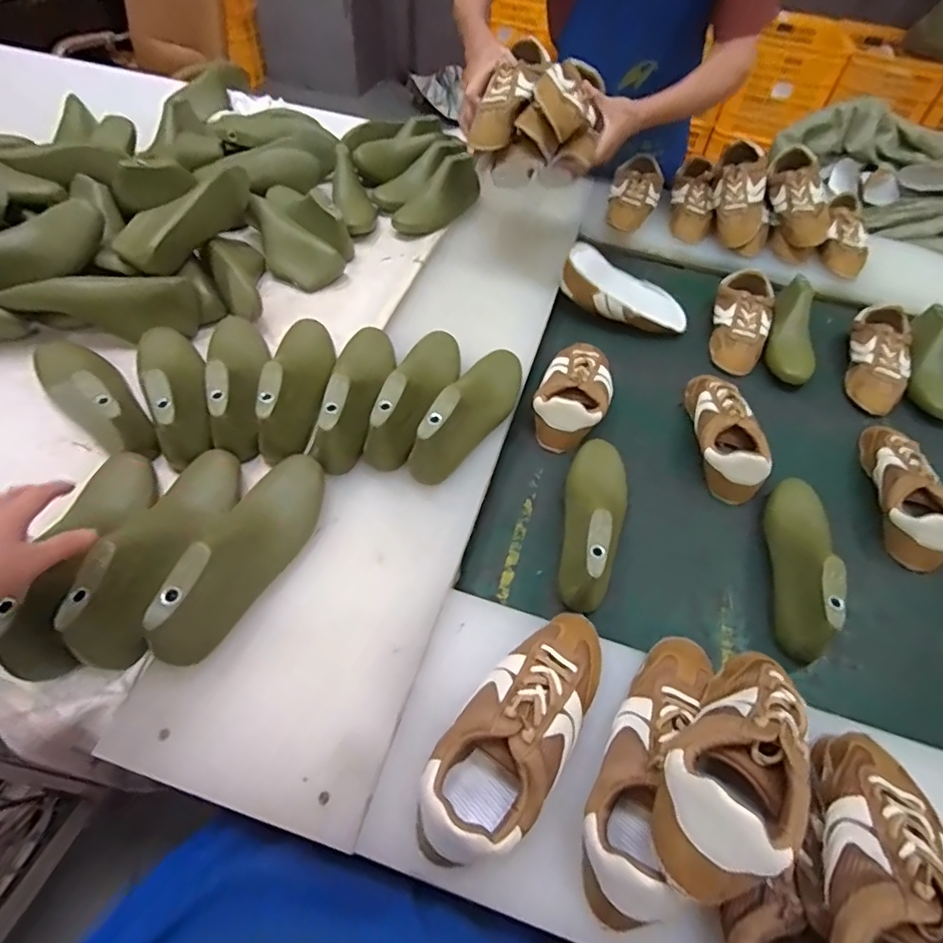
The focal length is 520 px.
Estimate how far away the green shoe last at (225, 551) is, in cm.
53.3
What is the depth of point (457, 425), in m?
0.650
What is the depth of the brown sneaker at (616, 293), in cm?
94.3
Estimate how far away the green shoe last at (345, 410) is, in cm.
68.2
